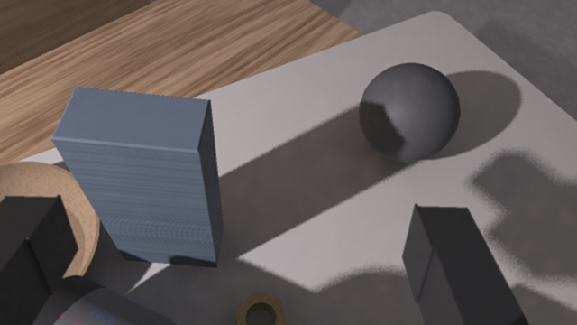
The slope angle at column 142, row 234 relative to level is 90 deg.
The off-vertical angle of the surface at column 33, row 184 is 41 deg.
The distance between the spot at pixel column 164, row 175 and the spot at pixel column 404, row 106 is 15.5 cm.
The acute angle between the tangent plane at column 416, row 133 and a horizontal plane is 64 deg.
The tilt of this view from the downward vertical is 35 deg.
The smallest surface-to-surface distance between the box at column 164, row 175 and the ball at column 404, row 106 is 10.8 cm.
